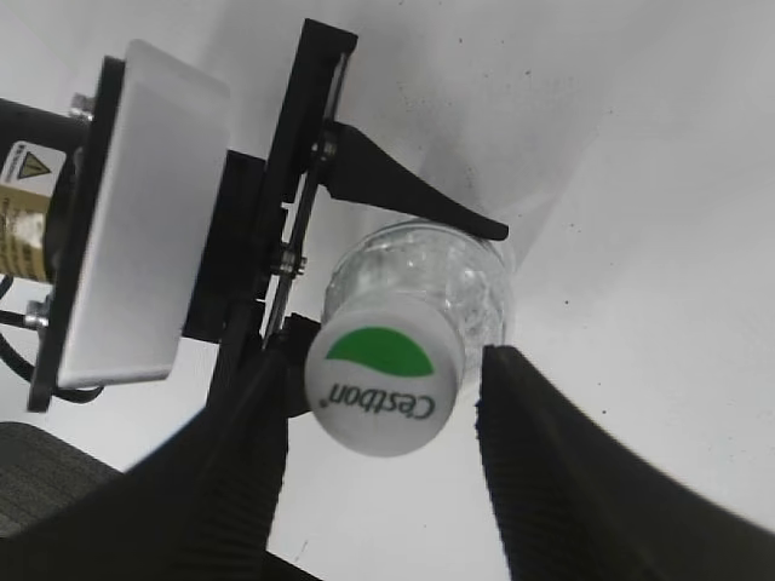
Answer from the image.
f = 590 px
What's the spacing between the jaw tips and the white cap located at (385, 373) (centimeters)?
0.6 centimeters.
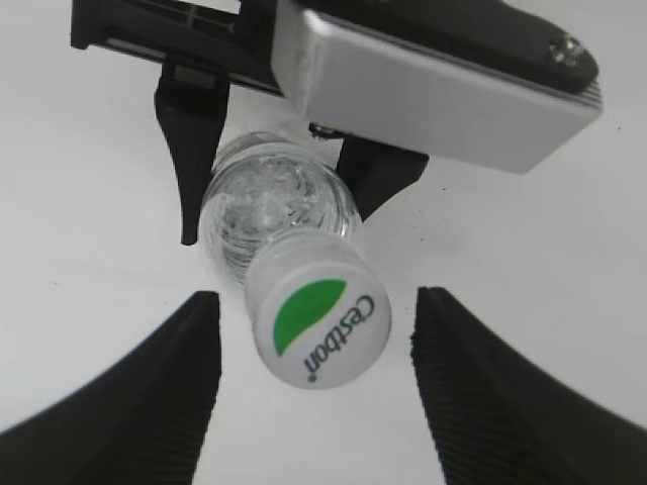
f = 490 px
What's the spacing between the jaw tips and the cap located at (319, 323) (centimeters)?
0.5 centimeters.
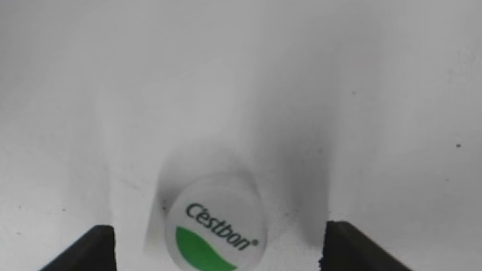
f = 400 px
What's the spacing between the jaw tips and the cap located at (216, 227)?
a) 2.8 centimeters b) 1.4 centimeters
b) 1.4 centimeters
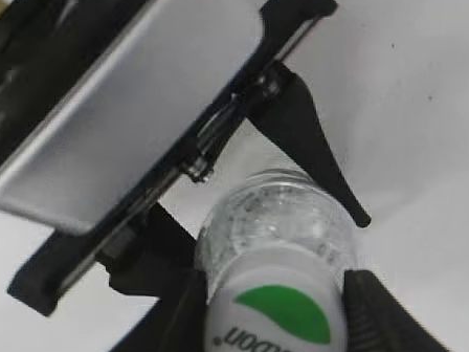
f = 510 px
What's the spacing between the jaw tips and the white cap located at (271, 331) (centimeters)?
1.1 centimeters.
